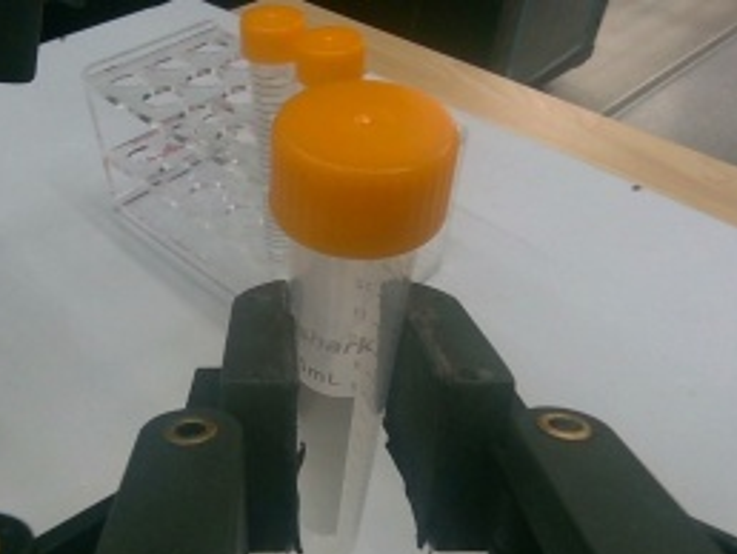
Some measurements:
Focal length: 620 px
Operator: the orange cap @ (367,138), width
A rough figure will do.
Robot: About 17 millimetres.
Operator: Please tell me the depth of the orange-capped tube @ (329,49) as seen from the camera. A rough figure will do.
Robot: About 179 millimetres.
